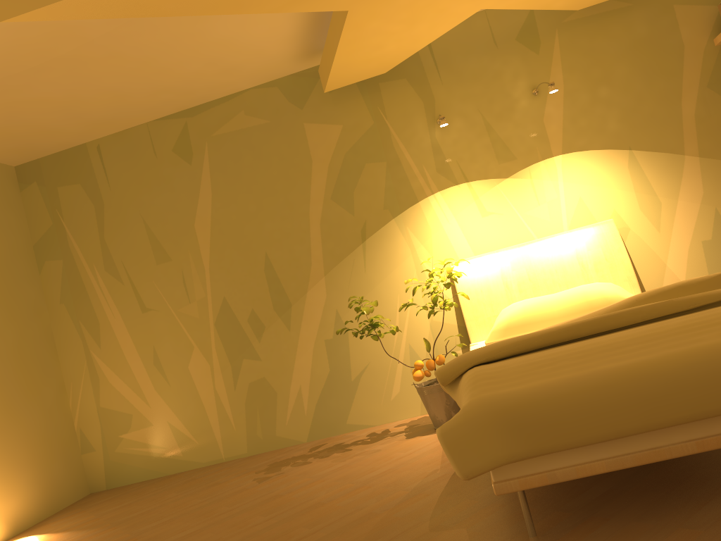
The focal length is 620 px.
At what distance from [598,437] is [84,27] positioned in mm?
2877

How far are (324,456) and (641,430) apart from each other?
2.29 meters

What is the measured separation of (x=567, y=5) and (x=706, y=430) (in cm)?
285

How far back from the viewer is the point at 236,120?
4251 mm

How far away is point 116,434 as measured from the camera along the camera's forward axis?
4348mm

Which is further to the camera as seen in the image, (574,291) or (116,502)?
(116,502)

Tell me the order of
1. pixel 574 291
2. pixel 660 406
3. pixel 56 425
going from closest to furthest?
pixel 660 406, pixel 574 291, pixel 56 425

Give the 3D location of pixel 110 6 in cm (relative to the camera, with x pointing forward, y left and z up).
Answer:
(246, 99, 104)

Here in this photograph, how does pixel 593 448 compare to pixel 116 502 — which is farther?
pixel 116 502

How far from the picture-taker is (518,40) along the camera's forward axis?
396 centimetres

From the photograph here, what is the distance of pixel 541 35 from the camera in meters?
3.93

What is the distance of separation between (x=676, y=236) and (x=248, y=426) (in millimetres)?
2977

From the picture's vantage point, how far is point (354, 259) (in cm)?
410

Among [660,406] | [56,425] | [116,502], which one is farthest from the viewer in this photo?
[56,425]

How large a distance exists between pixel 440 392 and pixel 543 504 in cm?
142

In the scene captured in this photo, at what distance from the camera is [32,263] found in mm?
4434

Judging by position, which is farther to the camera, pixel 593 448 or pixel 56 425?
pixel 56 425

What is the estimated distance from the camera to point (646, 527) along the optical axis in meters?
1.64

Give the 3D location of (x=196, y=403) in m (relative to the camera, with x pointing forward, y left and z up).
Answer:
(4.25, 1.12, -0.91)

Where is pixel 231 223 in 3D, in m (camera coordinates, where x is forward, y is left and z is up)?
(4.24, 0.88, 0.32)

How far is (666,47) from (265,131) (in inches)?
101

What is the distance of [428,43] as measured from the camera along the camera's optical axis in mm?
3652

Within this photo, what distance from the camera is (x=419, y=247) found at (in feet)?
13.2
